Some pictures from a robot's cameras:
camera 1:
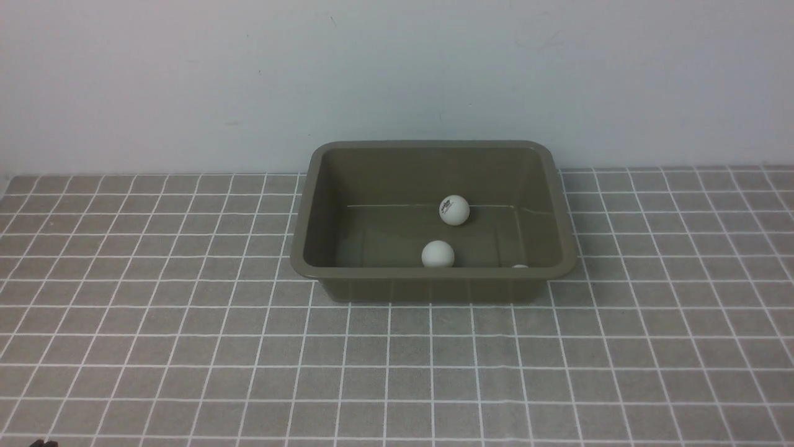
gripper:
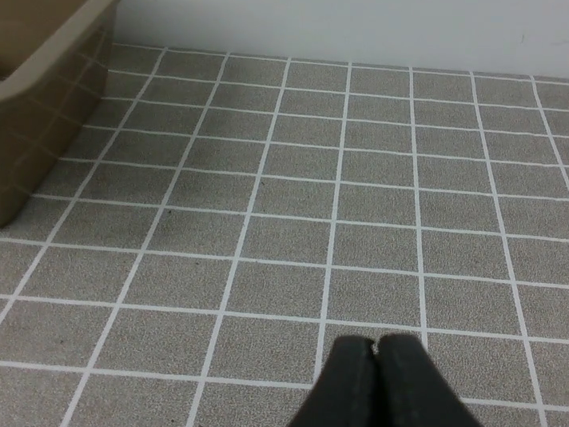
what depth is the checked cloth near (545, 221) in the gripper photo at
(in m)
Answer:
0.417
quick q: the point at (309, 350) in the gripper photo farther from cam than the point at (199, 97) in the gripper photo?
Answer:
No
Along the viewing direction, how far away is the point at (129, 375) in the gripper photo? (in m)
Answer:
0.324
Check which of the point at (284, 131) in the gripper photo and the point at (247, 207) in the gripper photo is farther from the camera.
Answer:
point at (284, 131) in the gripper photo
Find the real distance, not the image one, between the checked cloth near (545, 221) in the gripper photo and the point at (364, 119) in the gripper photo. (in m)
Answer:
0.155
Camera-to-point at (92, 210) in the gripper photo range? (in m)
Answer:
0.421
